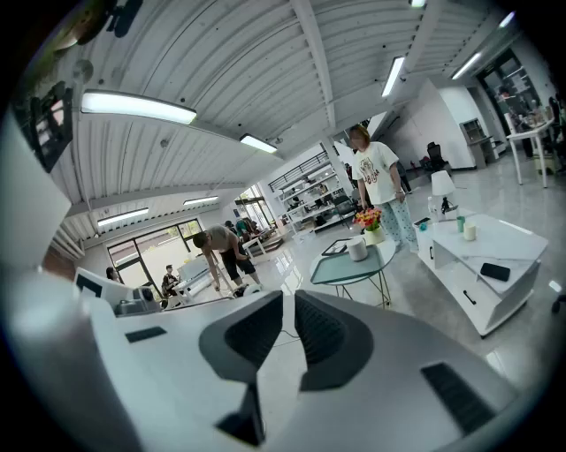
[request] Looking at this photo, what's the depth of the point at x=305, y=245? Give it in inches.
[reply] About 136.6 in from the camera.
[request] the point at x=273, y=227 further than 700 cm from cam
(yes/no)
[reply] no
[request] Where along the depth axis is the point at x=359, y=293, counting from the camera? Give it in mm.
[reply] About 1146 mm from the camera.
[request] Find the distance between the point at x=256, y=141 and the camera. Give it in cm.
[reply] 226.0 cm.
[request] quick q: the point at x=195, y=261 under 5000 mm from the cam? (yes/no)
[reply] yes
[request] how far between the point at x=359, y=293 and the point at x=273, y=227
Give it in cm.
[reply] It's about 409.2 cm.
